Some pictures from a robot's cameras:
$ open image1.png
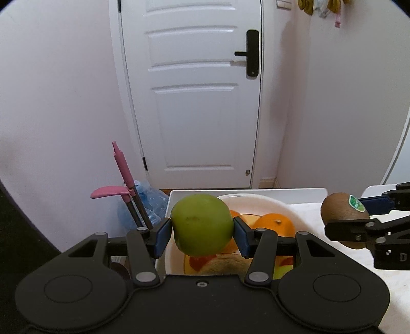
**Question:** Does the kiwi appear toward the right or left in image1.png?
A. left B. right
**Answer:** B

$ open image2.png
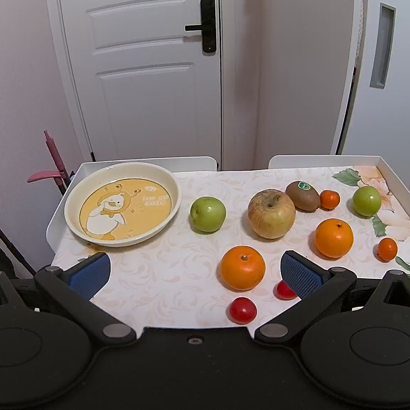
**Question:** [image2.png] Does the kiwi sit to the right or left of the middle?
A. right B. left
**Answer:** A

